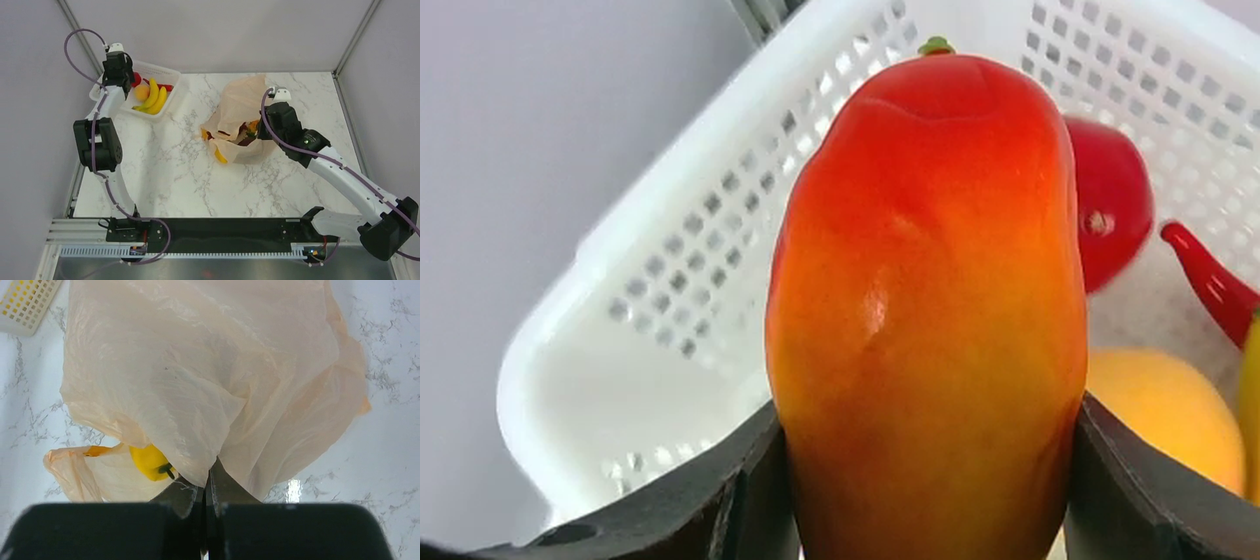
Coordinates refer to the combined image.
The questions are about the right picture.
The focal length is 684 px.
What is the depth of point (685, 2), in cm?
33.8
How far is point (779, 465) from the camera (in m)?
0.11
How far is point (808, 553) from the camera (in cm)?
12.4
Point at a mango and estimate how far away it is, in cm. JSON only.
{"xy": [925, 283], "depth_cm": 10.2}
